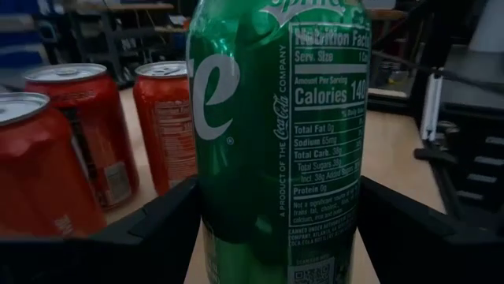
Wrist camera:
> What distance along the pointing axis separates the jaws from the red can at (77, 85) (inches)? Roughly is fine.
4 inches
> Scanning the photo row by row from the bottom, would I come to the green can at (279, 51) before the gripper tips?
no
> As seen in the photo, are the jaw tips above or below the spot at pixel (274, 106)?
below
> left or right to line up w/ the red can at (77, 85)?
left
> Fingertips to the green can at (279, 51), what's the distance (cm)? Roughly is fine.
6 centimetres
